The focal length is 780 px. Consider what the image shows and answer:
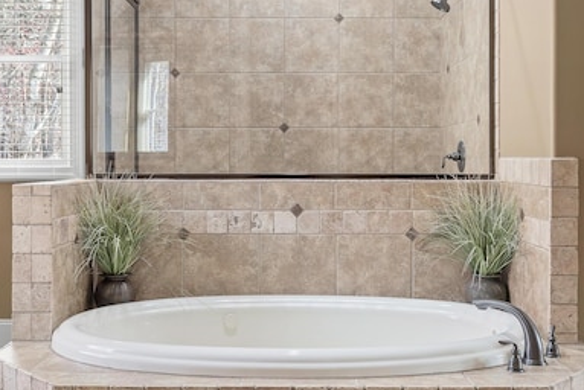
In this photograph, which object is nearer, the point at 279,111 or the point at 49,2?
the point at 279,111

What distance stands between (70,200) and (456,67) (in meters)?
1.66

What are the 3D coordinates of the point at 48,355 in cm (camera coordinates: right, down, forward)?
(-74, 49, 239)

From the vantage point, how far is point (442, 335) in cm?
279

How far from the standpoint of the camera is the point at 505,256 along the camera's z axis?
9.53ft

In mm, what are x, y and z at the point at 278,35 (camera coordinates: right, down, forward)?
(-57, -667, 3236)

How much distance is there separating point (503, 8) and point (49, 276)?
6.41ft

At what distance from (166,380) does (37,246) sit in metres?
0.79

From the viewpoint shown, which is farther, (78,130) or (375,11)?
(78,130)

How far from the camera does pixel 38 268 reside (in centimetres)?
263

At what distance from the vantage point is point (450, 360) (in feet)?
7.17

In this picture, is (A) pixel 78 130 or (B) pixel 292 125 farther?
(A) pixel 78 130

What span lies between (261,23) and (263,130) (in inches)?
17.8

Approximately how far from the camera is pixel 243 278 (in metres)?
3.15

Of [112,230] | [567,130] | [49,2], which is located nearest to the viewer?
[567,130]

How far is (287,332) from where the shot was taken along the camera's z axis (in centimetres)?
298

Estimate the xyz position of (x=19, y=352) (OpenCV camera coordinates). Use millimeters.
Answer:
(-843, 486, 2429)

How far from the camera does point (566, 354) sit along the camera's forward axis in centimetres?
241

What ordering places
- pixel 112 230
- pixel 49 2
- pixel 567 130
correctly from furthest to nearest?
pixel 49 2 > pixel 112 230 > pixel 567 130

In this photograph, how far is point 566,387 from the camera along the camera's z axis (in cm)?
217

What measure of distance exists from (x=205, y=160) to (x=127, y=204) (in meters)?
0.38

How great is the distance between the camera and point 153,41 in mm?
3237

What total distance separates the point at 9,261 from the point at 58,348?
2042 millimetres
